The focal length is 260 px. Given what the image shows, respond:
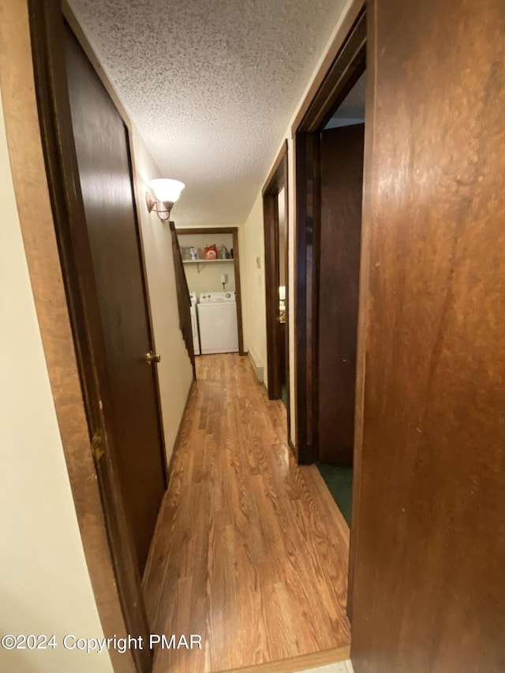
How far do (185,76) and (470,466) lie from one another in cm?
160

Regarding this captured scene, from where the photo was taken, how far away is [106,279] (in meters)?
0.93

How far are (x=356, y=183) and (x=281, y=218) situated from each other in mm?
1948

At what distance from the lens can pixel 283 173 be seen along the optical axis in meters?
1.81

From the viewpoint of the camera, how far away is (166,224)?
2.16 meters

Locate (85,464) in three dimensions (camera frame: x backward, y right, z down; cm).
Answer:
(-65, -42, 32)

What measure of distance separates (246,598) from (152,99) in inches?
89.1

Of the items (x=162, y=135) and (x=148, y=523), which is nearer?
(x=148, y=523)

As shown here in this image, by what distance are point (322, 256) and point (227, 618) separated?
1.73 meters

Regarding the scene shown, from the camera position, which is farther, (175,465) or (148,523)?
(175,465)

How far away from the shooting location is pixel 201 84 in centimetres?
112

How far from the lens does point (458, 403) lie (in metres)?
0.43

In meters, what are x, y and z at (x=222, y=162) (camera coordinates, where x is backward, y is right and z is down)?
(-1.94, -0.23, -1.31)

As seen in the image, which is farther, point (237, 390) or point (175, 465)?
point (237, 390)

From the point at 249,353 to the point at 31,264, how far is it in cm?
355

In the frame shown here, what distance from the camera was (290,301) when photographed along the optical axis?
5.60 ft

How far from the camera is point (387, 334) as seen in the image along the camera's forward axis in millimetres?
594

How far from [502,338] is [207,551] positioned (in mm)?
1497

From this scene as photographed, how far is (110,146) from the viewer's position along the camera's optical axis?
1.06 metres

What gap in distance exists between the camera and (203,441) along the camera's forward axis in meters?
2.13

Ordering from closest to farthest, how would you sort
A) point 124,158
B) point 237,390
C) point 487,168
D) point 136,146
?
1. point 487,168
2. point 124,158
3. point 136,146
4. point 237,390

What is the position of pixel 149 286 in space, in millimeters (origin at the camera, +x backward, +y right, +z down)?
(-1550, -623, -305)

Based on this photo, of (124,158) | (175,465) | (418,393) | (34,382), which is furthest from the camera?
(175,465)
